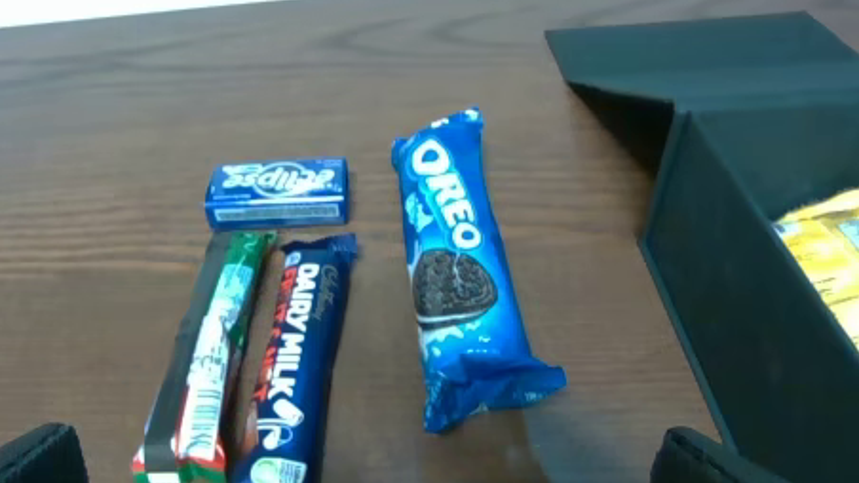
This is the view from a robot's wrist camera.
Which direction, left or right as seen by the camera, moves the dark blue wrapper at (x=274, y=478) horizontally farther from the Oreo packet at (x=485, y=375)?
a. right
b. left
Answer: b
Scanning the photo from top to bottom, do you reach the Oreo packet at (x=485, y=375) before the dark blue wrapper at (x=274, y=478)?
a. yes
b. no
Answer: a
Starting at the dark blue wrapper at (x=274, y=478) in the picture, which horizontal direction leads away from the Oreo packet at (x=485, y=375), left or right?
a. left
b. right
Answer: a
